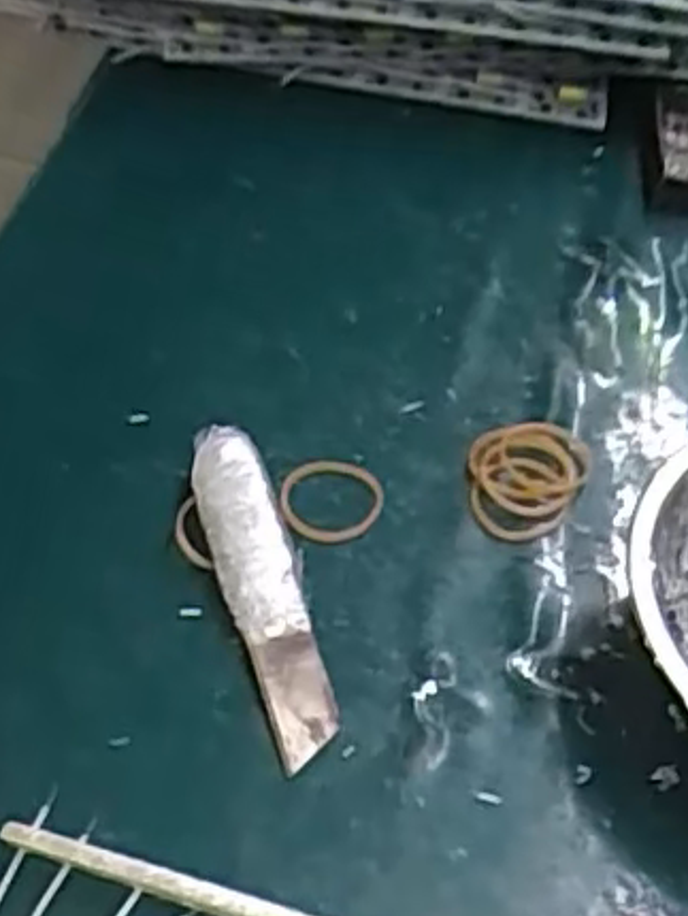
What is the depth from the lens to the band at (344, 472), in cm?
35.9
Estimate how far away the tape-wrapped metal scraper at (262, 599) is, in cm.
33.1
